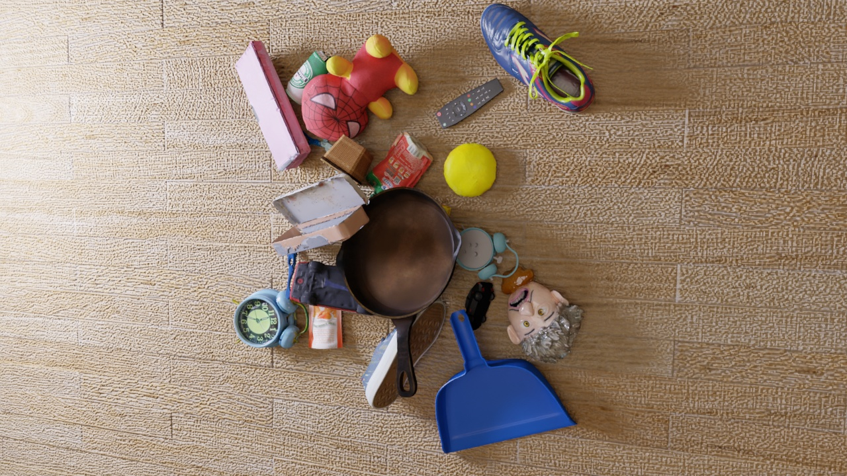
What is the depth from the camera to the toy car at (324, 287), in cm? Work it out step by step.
Edge pixels: (291, 299), (368, 313)
Actual span across the view ≈ 14.8 cm
Span in pixels = √((368 - 291)² + (313 - 299)²) = 78 px
Focal length ≈ 610 px
Distance from the camera = focal length × actual span / span in pixels = 610 × 14.8 / 78 = 115.7 cm
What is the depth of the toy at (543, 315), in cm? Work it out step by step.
Edge pixels: (540, 283), (541, 361)
Actual span across the view ≈ 13.2 cm
Span in pixels = √((541 - 540)² + (361 - 283)²) = 78 px
Distance from the camera = focal length × actual span / span in pixels = 610 × 13.2 / 78 = 103.2 cm
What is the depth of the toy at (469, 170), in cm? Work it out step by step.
Edge pixels: (469, 143), (469, 197)
Actual span across the view ≈ 9.4 cm
Span in pixels = 197 - 143 = 54 px
Distance from the camera = focal length × actual span / span in pixels = 610 × 9.4 / 54 = 106.2 cm
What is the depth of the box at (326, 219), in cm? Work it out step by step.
Edge pixels: (271, 244), (364, 210)
Actual span across the view ≈ 17.7 cm
Span in pixels = √((364 - 271)² + (244 - 210)²) = 99 px
Distance from the camera = focal length × actual span / span in pixels = 610 × 17.7 / 99 = 109.1 cm
